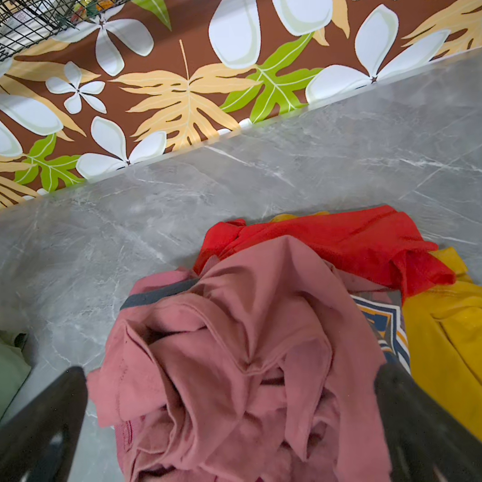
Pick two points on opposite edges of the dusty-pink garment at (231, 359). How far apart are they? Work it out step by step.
Actual size ≈ 21.3 cm
Opposite edges: (105, 359), (384, 359)
Size in the image = 384 - 105 = 279 px
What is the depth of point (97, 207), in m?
0.597
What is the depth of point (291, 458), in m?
0.210
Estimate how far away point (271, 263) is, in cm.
23.9
